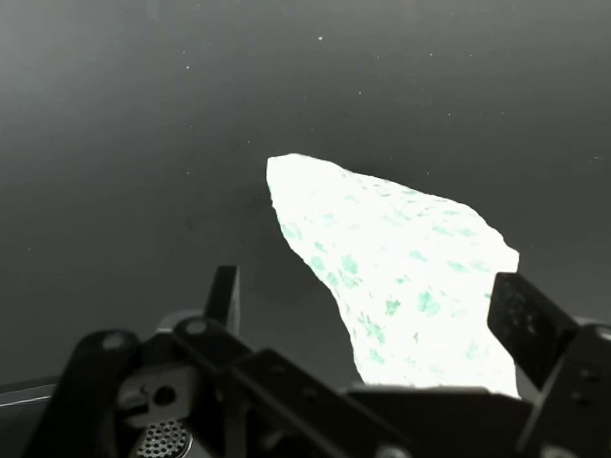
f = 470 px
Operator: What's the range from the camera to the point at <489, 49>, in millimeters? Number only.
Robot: 432
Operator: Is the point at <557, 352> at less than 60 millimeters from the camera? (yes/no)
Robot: No
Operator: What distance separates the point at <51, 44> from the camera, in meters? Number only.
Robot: 0.402
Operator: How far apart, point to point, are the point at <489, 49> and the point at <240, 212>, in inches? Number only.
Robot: 10.8
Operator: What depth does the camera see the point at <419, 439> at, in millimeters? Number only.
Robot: 85
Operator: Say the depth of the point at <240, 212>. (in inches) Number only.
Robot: 18.1
